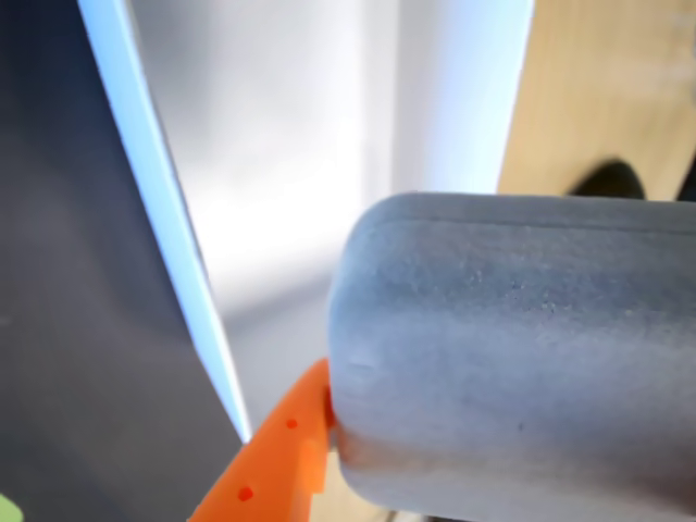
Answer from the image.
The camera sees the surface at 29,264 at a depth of 19.0 centimeters.
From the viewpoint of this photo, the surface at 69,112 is 17.1 centimeters away.
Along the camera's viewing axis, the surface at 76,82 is 16.8 centimeters out.
